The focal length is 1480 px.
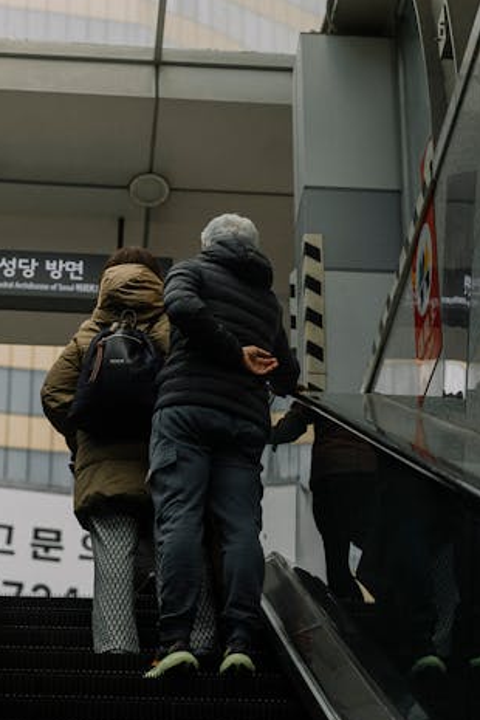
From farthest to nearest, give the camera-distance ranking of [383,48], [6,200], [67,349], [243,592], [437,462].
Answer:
[6,200]
[383,48]
[67,349]
[243,592]
[437,462]

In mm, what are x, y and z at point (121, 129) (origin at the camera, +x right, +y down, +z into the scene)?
(-1076, -2097, 13501)

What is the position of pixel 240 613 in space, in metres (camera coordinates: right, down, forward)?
(0.00, 0.86, 5.00)

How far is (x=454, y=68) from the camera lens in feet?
28.7

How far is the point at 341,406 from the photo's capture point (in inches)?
220

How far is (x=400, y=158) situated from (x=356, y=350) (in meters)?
1.66

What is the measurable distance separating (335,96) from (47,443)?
26.5 metres

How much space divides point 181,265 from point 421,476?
1.85 meters

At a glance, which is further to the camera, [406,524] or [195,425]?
[195,425]

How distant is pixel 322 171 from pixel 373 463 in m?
6.67

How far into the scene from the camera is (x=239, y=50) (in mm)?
13217

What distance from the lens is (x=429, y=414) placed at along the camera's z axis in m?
6.40

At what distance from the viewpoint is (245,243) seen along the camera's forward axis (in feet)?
18.6

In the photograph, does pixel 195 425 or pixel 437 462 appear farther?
pixel 195 425

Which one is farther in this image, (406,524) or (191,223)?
(191,223)

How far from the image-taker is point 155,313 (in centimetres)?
598

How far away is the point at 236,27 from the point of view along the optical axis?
13.2 meters

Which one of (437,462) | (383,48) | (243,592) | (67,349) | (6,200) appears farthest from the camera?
(6,200)

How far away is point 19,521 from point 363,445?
17000 mm

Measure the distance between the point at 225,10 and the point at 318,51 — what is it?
5.77 feet

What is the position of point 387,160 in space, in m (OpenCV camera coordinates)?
(1.13, -1.53, 11.29)

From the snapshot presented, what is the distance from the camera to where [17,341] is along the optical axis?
48.6 ft

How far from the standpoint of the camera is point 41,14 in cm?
1315
